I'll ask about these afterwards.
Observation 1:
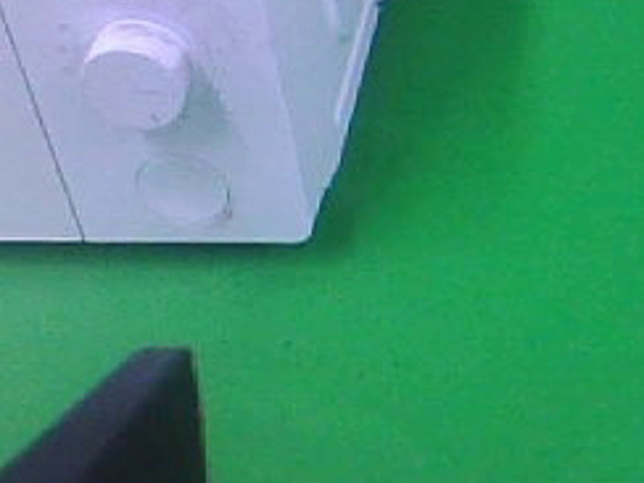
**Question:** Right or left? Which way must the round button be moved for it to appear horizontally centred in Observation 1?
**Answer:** Right.

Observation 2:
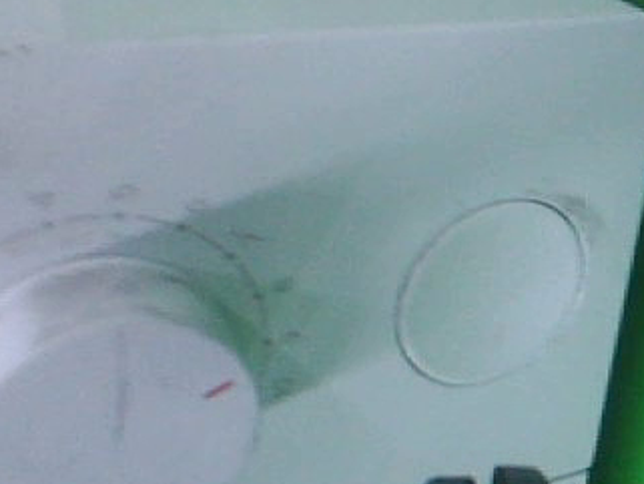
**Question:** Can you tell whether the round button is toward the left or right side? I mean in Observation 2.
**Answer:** Right.

